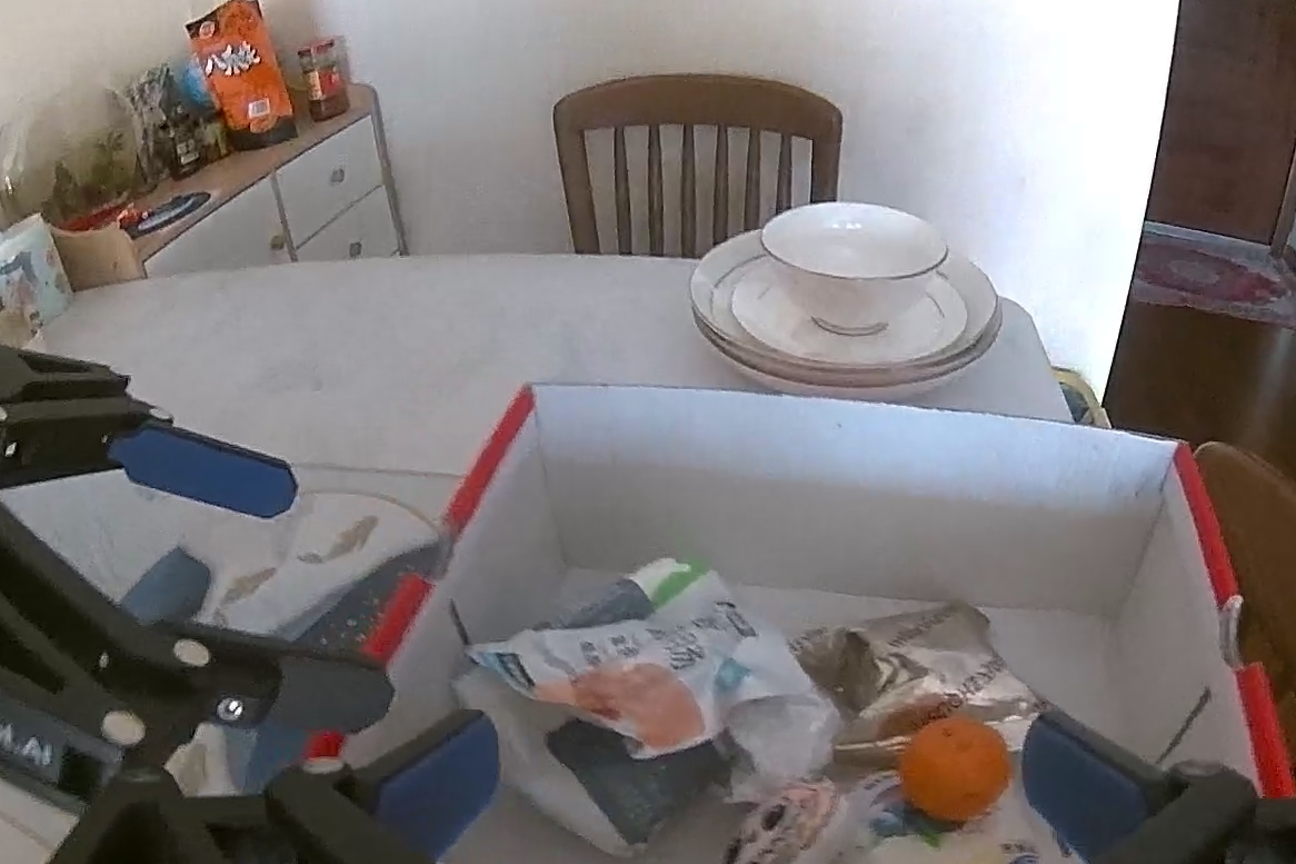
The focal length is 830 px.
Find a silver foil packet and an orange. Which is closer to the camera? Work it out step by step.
Silver foil packet: pixel (903, 672), depth: about 30.2 cm
Orange: pixel (958, 763), depth: about 25.0 cm
Depths: 25.0 < 30.2
Answer: orange
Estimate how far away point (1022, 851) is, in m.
0.246
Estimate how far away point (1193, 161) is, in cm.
243.4
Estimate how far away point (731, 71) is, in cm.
111.8
